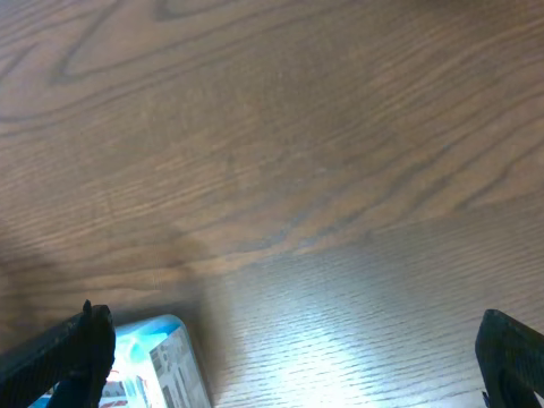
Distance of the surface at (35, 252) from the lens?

about 0.421m

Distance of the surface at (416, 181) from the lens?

about 0.294m

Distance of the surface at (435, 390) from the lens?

about 0.299m

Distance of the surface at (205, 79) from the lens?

about 0.346m

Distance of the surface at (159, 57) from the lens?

about 0.359m

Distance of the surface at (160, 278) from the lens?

about 0.374m

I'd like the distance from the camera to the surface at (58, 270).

about 0.413m

